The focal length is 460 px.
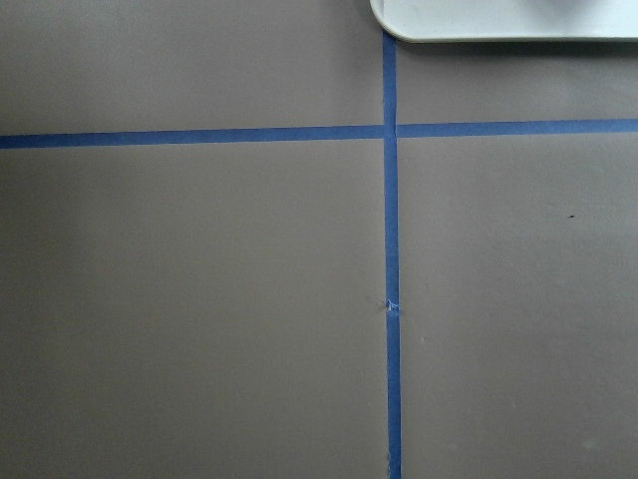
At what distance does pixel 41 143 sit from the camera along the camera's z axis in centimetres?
35.2

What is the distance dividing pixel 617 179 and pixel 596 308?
0.099 meters

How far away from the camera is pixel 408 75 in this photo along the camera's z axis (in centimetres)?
34.5

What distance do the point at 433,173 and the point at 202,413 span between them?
0.257 metres

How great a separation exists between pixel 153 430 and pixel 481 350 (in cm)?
26.4

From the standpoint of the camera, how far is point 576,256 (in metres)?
0.352

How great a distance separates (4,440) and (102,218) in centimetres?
19.7

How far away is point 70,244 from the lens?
357 mm

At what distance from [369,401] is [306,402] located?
0.160ft

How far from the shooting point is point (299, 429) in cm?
36.3

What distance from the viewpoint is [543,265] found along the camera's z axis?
13.88 inches

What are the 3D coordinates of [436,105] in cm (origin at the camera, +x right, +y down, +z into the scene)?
(8.7, -10.2, 34.6)

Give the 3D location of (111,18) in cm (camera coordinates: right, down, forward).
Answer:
(-15.6, -16.8, 34.6)

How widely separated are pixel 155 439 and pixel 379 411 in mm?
178

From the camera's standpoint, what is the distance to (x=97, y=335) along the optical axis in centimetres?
36.1

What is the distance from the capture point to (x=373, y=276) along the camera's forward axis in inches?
13.98

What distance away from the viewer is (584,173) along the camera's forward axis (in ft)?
1.141

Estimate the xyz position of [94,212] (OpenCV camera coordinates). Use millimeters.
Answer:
(-173, -23, 355)
